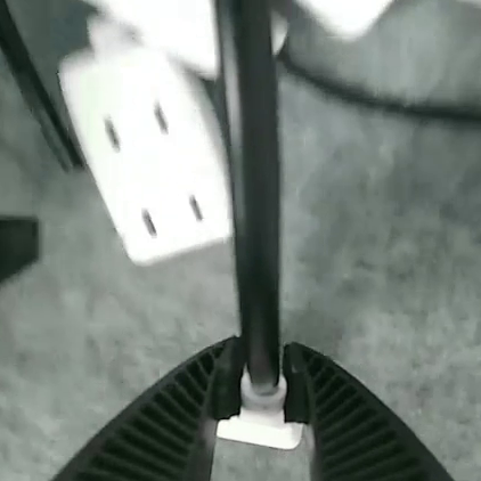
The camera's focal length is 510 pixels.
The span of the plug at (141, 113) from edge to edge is 3.2 centimetres.
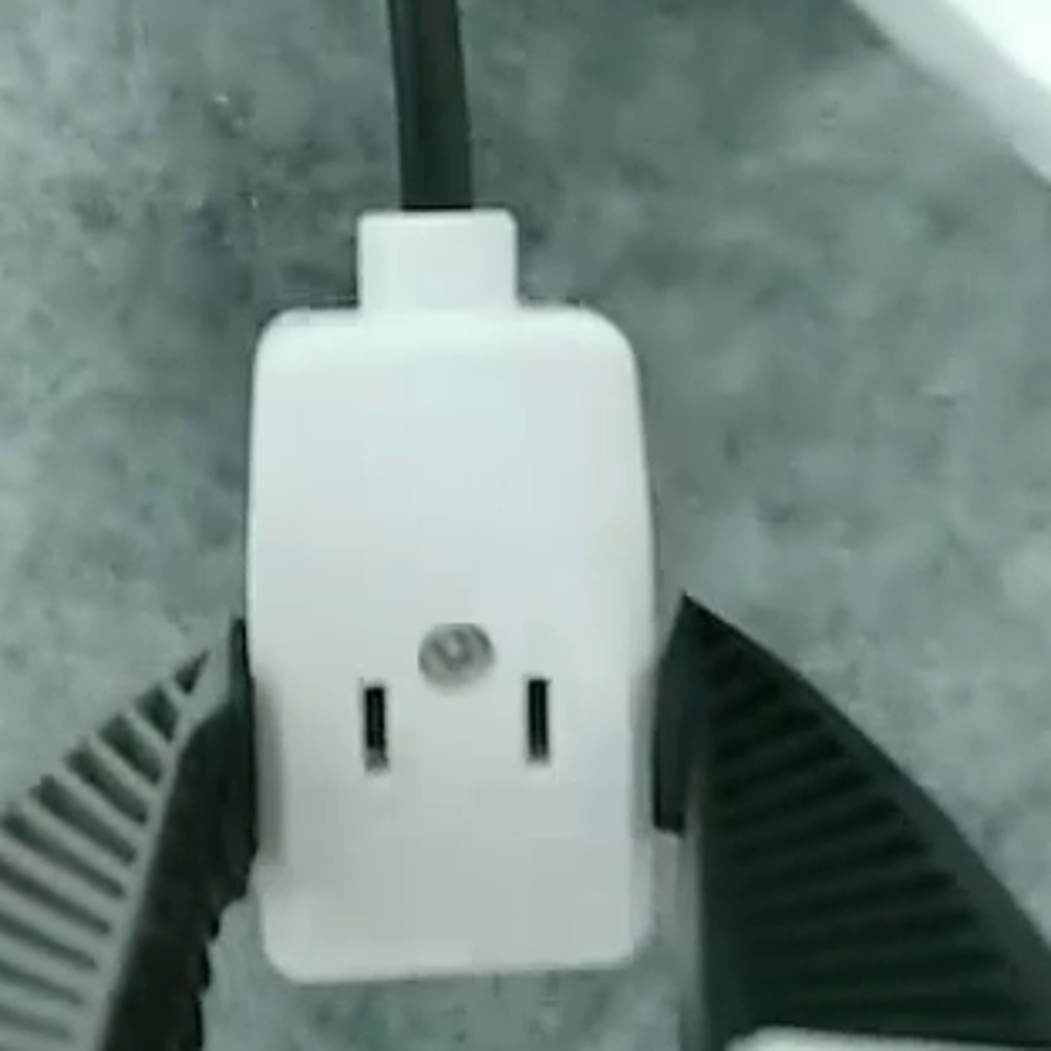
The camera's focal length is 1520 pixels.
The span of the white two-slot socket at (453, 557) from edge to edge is 3.0 centimetres.
